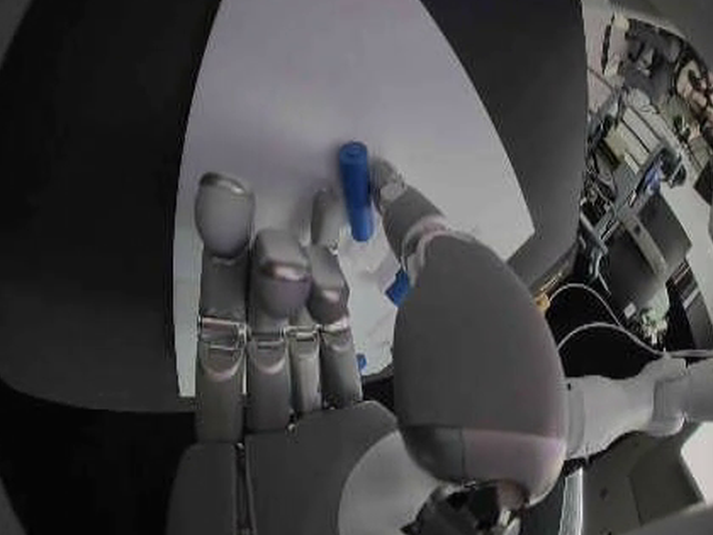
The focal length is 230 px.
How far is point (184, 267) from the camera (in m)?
0.121
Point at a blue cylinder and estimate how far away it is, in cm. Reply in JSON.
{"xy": [353, 158], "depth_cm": 10.5}
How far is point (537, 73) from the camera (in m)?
0.108
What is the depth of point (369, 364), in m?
0.400
